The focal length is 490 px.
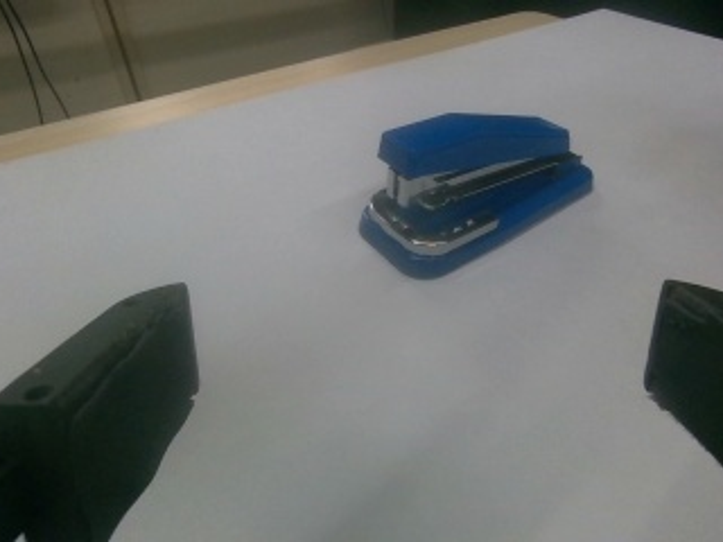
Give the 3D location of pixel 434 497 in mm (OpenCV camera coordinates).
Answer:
(23, 71, 153)

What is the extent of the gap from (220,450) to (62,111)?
1364 millimetres

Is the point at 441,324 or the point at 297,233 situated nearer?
the point at 441,324

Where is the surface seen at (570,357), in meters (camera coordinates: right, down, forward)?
(0.083, 0.034, 0.192)

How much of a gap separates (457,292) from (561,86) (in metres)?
0.254

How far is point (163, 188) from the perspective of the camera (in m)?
0.287

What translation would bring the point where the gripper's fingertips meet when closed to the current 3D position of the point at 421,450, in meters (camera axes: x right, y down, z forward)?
(0.008, 0.053, 0.052)

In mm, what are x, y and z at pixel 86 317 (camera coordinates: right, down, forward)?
(-119, 20, 214)

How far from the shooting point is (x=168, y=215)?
26.7 centimetres

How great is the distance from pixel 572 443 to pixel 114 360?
0.152 meters

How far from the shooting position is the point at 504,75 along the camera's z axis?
40.3 cm

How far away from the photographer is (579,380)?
18.4 cm

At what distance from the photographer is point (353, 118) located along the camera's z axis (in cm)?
35.0

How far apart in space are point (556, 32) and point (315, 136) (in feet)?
0.992

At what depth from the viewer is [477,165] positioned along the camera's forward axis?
0.746ft

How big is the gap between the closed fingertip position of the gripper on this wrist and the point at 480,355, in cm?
9.2

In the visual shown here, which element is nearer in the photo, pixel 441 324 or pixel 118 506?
pixel 118 506

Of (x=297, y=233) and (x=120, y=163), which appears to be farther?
(x=120, y=163)

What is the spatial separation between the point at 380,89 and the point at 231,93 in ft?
0.466

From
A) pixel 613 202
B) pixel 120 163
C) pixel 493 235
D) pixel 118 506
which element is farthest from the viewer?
pixel 120 163

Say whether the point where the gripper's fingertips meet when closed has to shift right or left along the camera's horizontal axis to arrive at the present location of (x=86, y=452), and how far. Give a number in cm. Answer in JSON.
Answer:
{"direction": "left", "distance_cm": 4.6}

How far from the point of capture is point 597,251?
9.40 inches

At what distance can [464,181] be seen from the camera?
0.237 meters

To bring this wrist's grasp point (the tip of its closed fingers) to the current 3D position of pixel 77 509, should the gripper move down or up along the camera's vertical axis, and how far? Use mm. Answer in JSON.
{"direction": "down", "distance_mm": 22}

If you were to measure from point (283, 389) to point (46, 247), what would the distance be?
0.156m

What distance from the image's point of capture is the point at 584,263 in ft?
0.763

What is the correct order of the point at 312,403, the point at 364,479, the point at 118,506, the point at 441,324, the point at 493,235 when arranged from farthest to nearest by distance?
the point at 493,235 > the point at 441,324 > the point at 312,403 > the point at 364,479 > the point at 118,506
